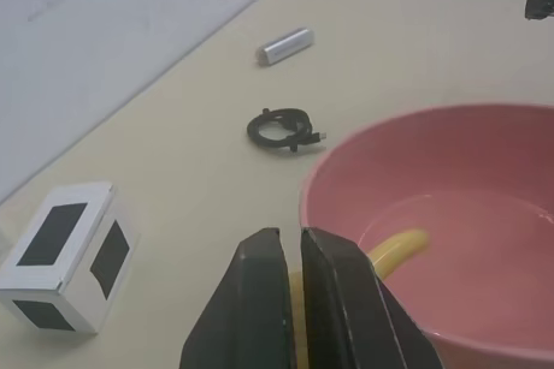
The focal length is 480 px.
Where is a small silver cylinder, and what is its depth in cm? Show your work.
Position in the image: (284, 43)
Opposite edges: (256, 61), (313, 32)
Size in pixels = sqrt((313 - 256)^2 + (61 - 32)^2) = 64 px
Actual size: about 8.8 cm
Depth = focal length * actual size / size in pixels = 480 * 8.8 / 64 = 66.0 cm
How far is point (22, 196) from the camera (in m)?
0.59
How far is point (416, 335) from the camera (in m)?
0.07
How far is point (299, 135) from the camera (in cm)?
47.6
